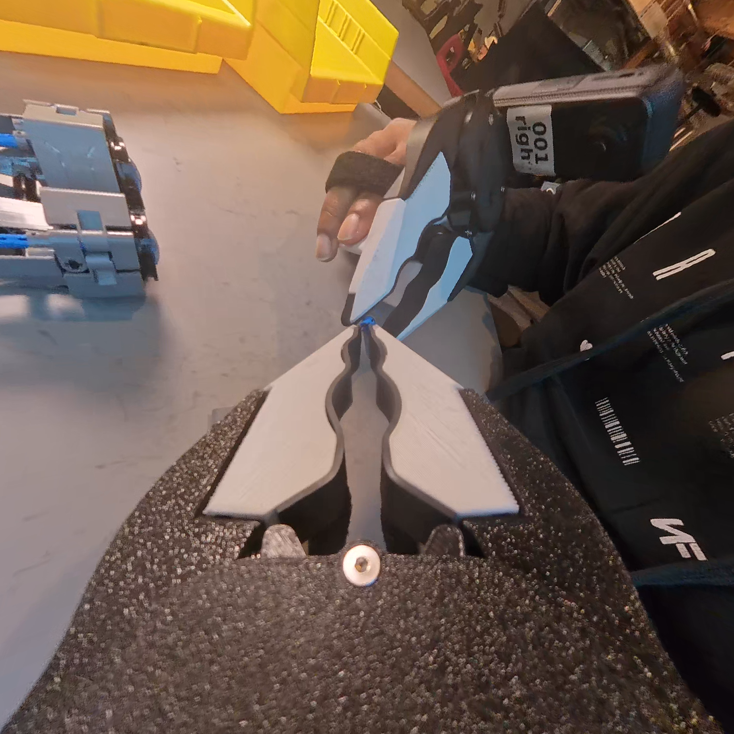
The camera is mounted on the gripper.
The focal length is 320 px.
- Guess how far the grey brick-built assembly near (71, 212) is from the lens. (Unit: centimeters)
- The grey brick-built assembly near (71, 212) sits about 11.5 cm away.
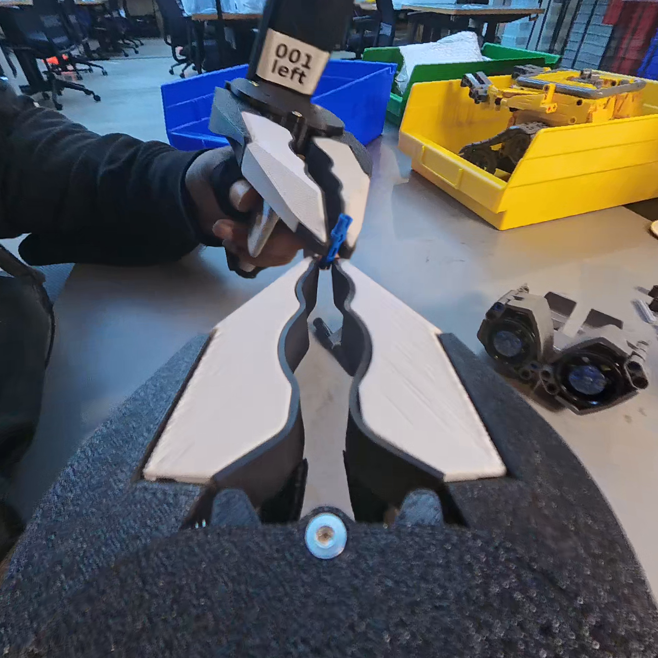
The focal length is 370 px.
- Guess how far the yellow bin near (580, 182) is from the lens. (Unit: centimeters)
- The yellow bin near (580, 182) sits about 35.1 cm away.
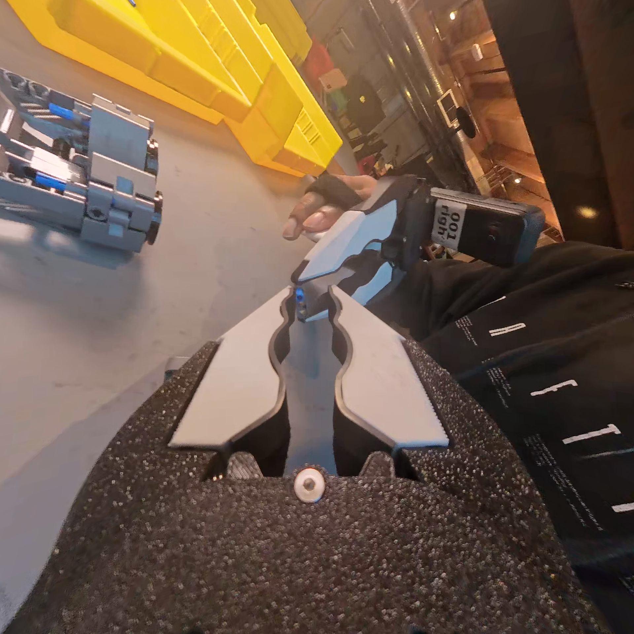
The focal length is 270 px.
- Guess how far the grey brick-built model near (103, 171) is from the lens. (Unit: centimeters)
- The grey brick-built model near (103, 171) sits about 11.8 cm away.
